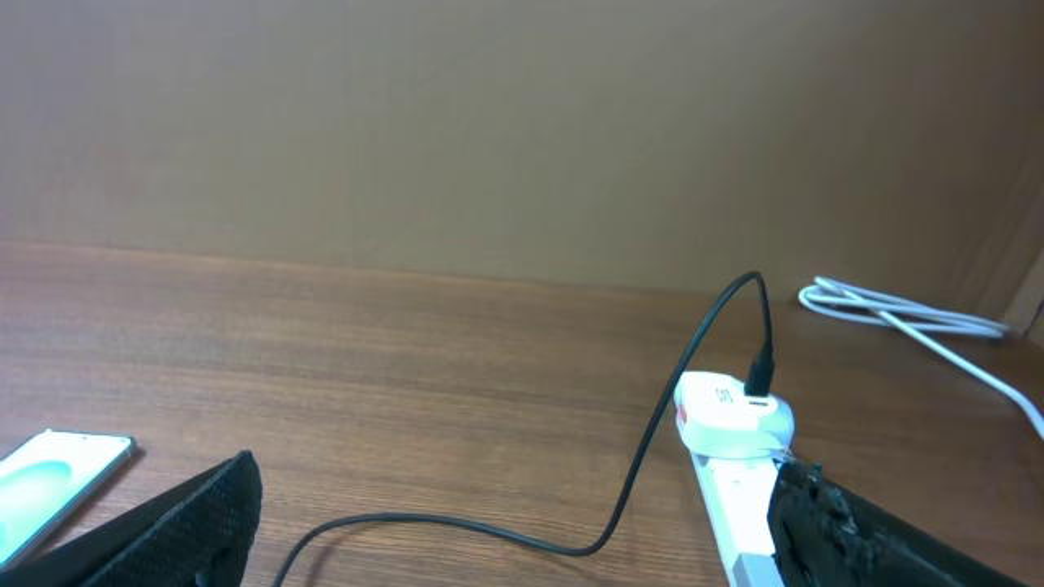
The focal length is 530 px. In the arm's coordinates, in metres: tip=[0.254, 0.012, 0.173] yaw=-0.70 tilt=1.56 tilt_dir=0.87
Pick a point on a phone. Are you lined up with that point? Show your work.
Phone: pixel (59, 465)
Where the gripper would land if lowered vertically: below the image
Error right in the image ≈ -0.273 m
Error up in the image ≈ 0.177 m
Image right, in the arm's axes = (cos(yaw), sin(yaw)) = (cos(-0.70), sin(-0.70)) = (0.765, -0.644)
Image up, in the arm's axes = (-sin(yaw), cos(yaw)) = (0.644, 0.765)
Move = error right * image right + error up * image up = -0.273 * (0.765, -0.644) + 0.177 * (0.644, 0.765) = (-0.095, 0.311) m
Target = tip + move = (0.254, 0.012) + (-0.095, 0.311) = (0.159, 0.323) m
Length of the move = sqrt((-0.095)^2 + 0.311^2) = 0.325 m
Lined up (within 0.02 m)? 0.325 >= 0.02, so no
